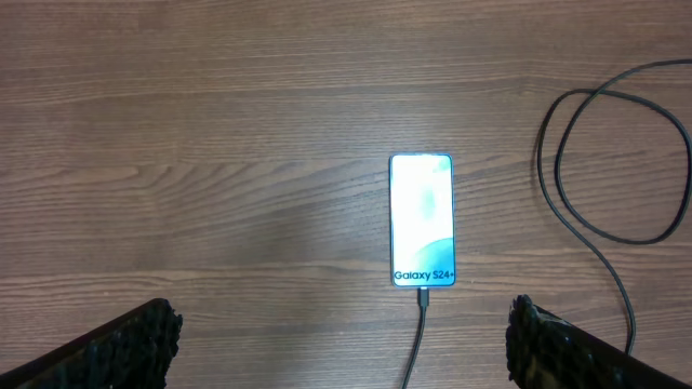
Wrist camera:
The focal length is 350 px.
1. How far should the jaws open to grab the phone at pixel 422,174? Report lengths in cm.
7.5
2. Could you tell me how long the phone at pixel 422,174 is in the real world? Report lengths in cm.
15.6
